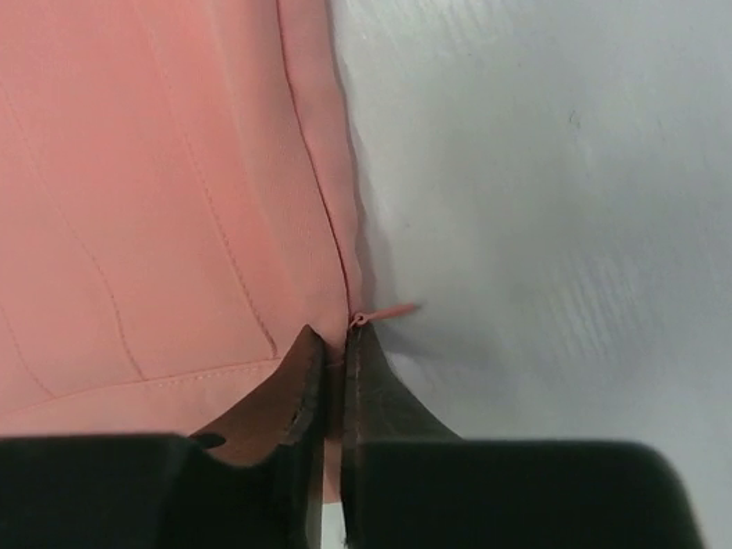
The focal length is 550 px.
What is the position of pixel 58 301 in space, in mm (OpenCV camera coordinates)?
(-88, 8, 154)

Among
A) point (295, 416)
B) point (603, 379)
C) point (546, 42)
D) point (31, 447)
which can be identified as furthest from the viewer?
point (603, 379)

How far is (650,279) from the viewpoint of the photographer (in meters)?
0.125

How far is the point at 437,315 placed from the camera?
0.139 metres

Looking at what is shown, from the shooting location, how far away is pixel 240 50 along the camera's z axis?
11.8cm

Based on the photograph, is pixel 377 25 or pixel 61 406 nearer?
pixel 377 25

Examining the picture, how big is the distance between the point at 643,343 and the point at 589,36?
0.234ft

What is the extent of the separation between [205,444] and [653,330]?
10.6cm

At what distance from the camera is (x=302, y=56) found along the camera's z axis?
11.9 cm

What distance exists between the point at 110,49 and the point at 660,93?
0.398ft

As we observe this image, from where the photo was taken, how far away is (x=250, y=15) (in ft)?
0.378

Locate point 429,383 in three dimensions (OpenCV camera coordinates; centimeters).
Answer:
(1.7, 2.9, 14.7)

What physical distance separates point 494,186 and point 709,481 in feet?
0.317

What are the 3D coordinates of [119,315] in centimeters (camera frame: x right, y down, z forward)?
(-6.8, 1.1, 15.1)

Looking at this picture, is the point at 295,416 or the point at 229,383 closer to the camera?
the point at 295,416

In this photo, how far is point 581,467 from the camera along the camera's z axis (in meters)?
0.033

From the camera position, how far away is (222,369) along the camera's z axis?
151 mm

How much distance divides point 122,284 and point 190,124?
50mm

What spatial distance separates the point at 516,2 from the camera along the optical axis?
0.355 ft

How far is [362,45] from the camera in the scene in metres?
0.117

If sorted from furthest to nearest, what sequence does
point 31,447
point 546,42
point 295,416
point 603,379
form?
point 603,379 > point 546,42 > point 295,416 > point 31,447

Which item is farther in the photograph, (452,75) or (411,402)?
(452,75)
